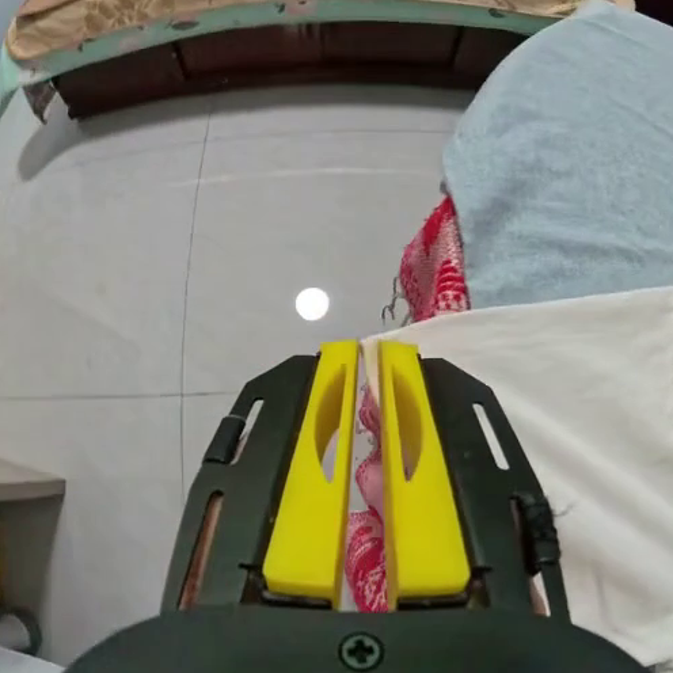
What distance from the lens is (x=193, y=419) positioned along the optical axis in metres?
1.188

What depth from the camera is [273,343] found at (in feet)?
4.119

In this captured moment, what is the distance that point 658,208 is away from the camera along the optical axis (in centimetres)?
25.4

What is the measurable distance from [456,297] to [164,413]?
3.928 feet

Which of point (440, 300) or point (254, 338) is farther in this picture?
point (254, 338)

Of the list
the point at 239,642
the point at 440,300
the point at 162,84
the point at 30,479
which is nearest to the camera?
the point at 239,642

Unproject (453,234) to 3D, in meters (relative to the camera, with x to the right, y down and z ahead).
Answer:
(0.076, -0.068, 0.239)

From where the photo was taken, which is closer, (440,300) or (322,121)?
(440,300)

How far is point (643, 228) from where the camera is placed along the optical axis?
0.804ft

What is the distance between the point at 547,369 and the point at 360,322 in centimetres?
107.5

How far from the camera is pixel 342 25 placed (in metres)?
1.321

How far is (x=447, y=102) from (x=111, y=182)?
1.562 m

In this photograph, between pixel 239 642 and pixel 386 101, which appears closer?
pixel 239 642

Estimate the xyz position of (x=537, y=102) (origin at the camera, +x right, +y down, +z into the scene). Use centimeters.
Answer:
(17.9, -21.6, 28.1)

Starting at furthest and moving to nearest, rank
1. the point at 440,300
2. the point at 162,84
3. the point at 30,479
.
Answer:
1. the point at 162,84
2. the point at 30,479
3. the point at 440,300

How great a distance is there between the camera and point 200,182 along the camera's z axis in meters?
1.442

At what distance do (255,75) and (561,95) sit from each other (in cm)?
173.8

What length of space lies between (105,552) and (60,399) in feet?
1.873

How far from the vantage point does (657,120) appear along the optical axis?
29.5 cm

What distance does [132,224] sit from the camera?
1392mm

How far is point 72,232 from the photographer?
4.567 feet

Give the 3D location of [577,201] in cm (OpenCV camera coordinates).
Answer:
(18.3, -10.6, 24.8)

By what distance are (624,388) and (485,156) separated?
18.9cm
